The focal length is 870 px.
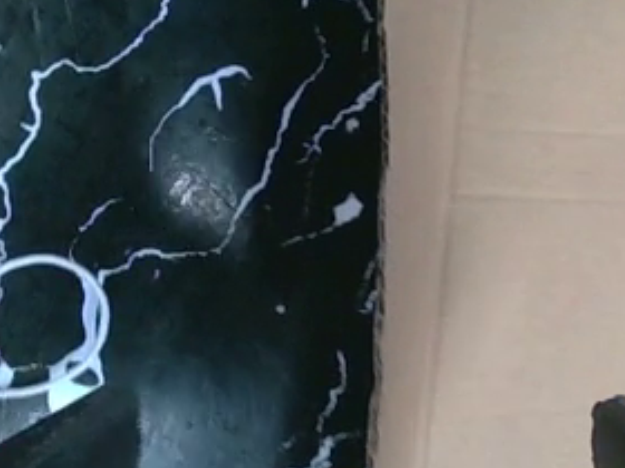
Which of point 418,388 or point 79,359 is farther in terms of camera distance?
point 418,388

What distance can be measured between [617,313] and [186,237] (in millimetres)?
109

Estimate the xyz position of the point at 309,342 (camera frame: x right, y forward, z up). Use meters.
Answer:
(-0.001, 0.194, -0.024)

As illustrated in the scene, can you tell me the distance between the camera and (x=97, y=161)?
0.574ft

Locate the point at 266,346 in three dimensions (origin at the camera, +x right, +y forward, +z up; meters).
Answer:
(-0.010, 0.191, -0.025)

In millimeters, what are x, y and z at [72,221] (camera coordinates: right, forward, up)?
(-47, 176, 2)

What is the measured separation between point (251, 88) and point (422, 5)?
4.1cm

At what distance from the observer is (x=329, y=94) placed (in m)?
0.18

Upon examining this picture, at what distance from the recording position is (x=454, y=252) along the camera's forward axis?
0.20 metres

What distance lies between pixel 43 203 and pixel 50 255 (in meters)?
0.01

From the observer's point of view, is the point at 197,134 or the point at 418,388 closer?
the point at 197,134

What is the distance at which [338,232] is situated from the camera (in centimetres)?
19.1

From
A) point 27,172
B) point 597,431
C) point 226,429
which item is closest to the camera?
point 597,431

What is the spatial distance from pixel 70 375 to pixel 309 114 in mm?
73

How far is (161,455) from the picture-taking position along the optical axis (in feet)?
0.62

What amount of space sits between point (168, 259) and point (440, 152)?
2.49 inches

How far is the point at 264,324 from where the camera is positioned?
0.624ft

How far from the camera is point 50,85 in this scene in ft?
0.56

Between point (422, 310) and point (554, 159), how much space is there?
47 mm

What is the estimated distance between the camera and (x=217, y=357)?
0.619ft

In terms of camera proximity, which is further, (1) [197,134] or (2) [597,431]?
(1) [197,134]

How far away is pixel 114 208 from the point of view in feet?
0.58

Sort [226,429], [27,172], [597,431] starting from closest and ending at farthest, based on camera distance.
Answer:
[597,431], [27,172], [226,429]
